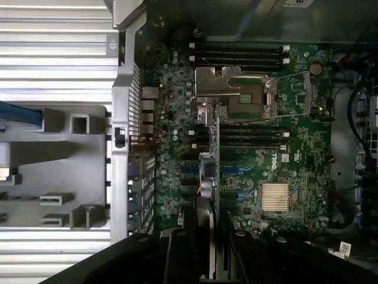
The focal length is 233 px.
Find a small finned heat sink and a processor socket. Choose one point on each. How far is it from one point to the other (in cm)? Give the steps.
Small finned heat sink: at (274, 196), depth ≈ 37.1 cm
Processor socket: at (253, 108), depth ≈ 37.0 cm
Gap across the image ≈ 14.5 cm
Depth gap = 37.1 - 37.0 = 0.1 cm
Total distance = √(gap across the image² + depth gap²) = √(14.5² + 0.1²) = 14.5 cm
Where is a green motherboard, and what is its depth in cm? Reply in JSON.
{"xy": [296, 148], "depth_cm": 37.3}
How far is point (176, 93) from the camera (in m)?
0.37
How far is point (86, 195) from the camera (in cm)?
39.3
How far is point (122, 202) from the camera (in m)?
0.23
